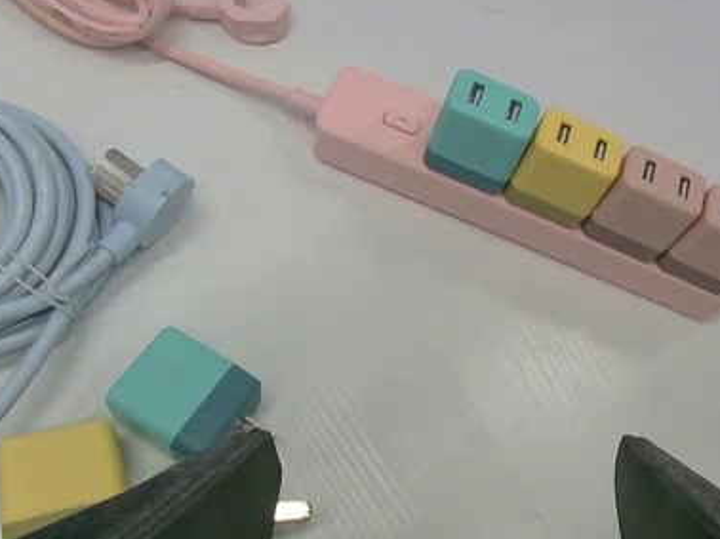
Sorting detections by x ascending, would the teal plug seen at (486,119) come after or before an object sitting exactly at the image centre?

after

In a copy of this image mirrored left-to-right, is the pink power strip to the right or left of the teal plug?

right

If this image were spun half a turn, would the gripper appear left of the pink power strip?

yes

